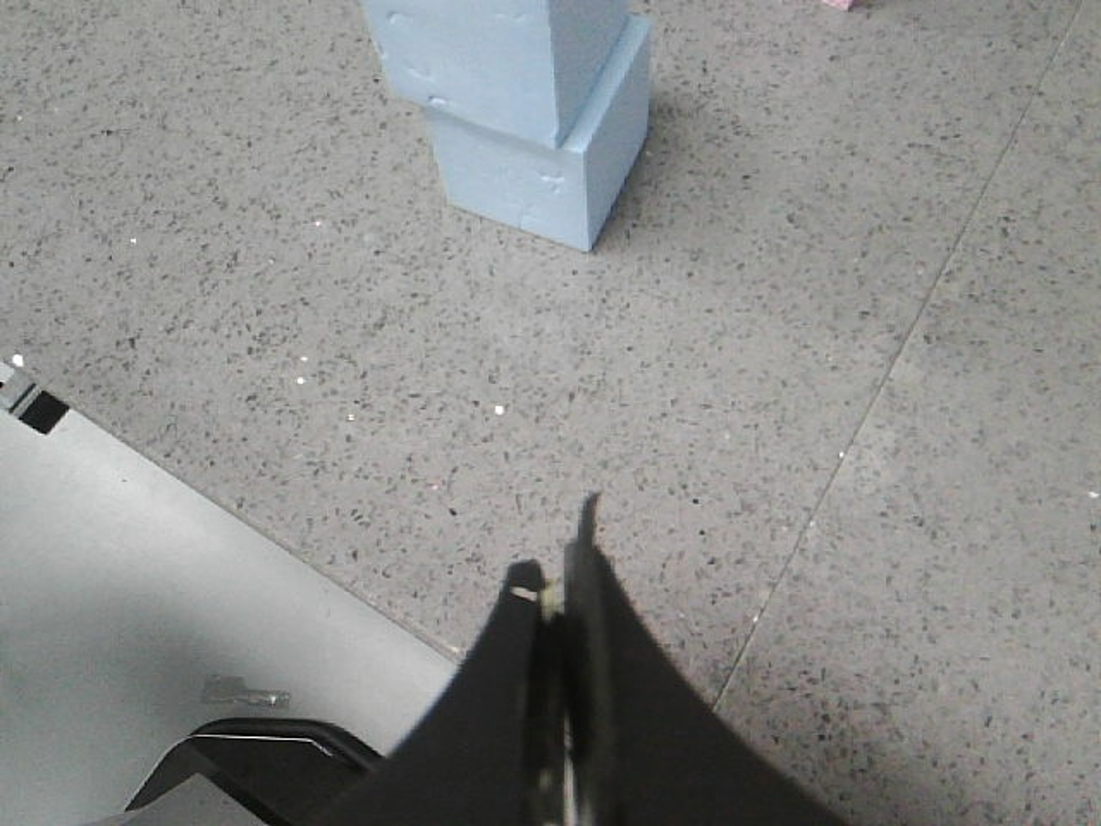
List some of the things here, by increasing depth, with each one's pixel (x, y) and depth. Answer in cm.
light blue block: [527, 69]; 24.4 cm
light blue block: [566, 195]; 29.2 cm

